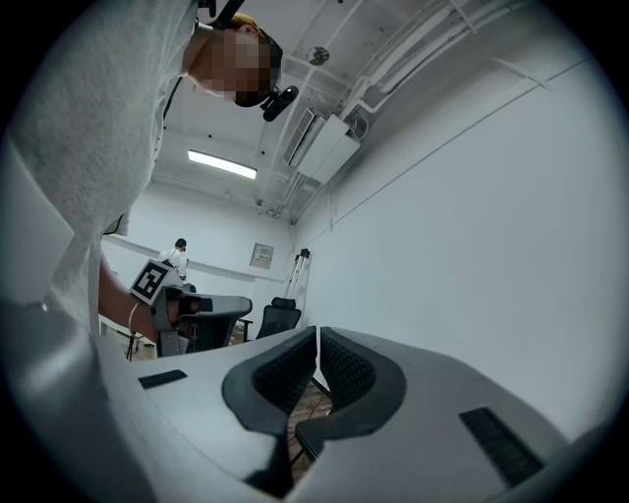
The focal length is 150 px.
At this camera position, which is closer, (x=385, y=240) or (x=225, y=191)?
(x=385, y=240)

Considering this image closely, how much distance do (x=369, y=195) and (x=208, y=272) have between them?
3.375 metres

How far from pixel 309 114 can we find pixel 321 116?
15.0 centimetres

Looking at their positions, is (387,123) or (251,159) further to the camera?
(251,159)

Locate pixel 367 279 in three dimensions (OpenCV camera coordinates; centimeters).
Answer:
(45.3, 25.1, 130.6)

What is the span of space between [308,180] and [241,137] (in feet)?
4.702

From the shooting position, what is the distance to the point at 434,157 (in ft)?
2.814

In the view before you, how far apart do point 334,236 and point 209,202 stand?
320.4cm

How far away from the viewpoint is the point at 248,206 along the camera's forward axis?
3.424m

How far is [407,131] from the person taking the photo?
1.126 metres

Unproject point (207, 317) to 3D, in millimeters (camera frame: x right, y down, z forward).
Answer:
(-159, 96, 178)

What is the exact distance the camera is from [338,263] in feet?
5.828

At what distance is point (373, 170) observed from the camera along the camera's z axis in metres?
1.528

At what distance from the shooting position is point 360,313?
1.268m

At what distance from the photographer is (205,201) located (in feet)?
9.952

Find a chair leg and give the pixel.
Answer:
(311,433)

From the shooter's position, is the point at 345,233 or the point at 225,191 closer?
the point at 345,233

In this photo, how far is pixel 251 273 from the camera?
10.241 ft
